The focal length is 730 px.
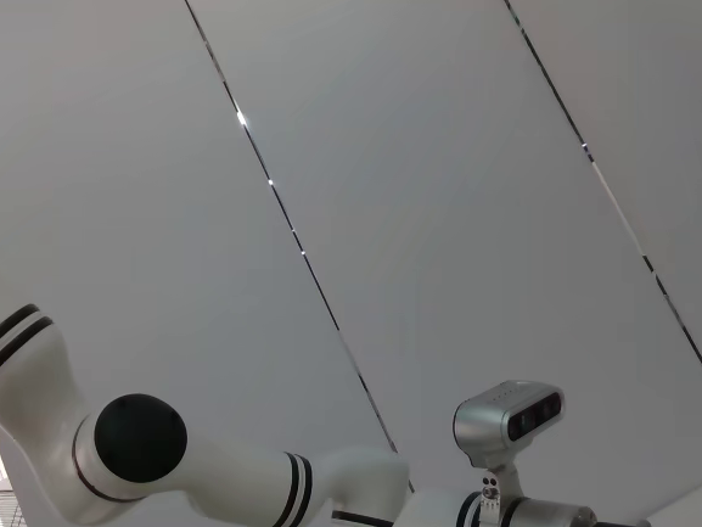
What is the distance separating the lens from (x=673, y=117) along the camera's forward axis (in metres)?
0.877

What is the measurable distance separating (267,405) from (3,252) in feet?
1.213

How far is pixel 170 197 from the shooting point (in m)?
0.933

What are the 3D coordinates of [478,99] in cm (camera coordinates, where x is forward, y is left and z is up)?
(95.5, -16.6, 21.4)

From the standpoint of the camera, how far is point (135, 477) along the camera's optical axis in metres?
0.488

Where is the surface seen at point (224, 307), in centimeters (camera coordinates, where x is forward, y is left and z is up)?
(92.0, 15.7, -5.4)

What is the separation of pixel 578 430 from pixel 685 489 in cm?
14.6

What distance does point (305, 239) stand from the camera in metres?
0.937

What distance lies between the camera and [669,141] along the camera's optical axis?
0.884 meters

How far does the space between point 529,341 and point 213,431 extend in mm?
407

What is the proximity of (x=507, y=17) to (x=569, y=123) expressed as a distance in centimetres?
16.1

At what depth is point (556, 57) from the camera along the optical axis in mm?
941

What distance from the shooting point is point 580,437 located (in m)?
0.910

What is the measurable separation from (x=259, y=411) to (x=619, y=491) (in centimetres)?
45.2

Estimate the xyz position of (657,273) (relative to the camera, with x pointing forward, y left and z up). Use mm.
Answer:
(924, -386, -12)

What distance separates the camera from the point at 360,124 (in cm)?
95.2

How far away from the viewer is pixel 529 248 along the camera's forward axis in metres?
0.936

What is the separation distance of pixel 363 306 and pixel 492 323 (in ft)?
0.540
